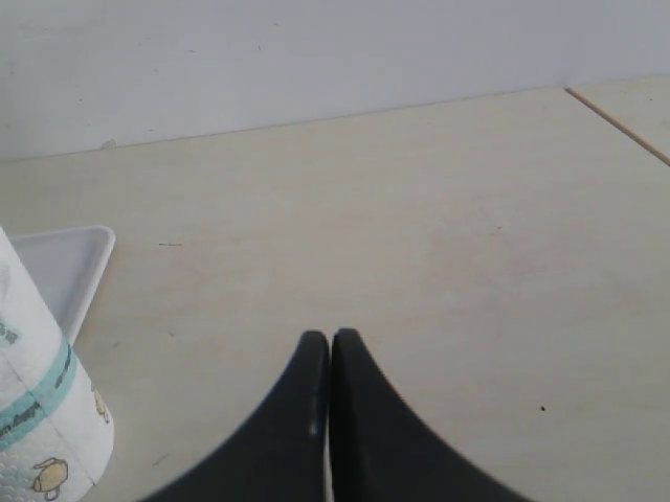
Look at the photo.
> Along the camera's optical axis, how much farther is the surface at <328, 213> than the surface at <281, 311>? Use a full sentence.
The extra depth of the surface at <328, 213> over the surface at <281, 311> is 4.2 inches.
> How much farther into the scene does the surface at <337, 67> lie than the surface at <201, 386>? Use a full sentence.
The difference in camera distance, the surface at <337, 67> minus the surface at <201, 386>, is 12.5 inches.
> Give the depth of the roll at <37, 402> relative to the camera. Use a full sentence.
Looking through the camera, the roll at <37, 402> is about 9.9 inches away.
